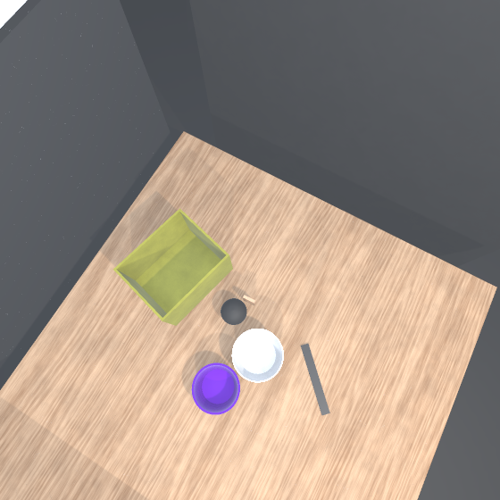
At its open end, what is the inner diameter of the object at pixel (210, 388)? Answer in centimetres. 10.4 cm
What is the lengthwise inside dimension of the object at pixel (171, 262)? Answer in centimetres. 20.0 cm
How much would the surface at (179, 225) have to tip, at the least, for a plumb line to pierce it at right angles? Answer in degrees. 90 degrees
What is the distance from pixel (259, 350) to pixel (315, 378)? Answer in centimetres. 15.4 cm
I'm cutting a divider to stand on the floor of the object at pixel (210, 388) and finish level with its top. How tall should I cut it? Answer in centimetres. 5.0 cm
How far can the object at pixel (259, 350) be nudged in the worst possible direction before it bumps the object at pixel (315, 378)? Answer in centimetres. 6.1 cm
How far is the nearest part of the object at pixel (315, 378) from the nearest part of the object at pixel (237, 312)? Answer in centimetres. 15.8 cm
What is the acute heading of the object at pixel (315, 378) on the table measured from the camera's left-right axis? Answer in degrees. 75 degrees
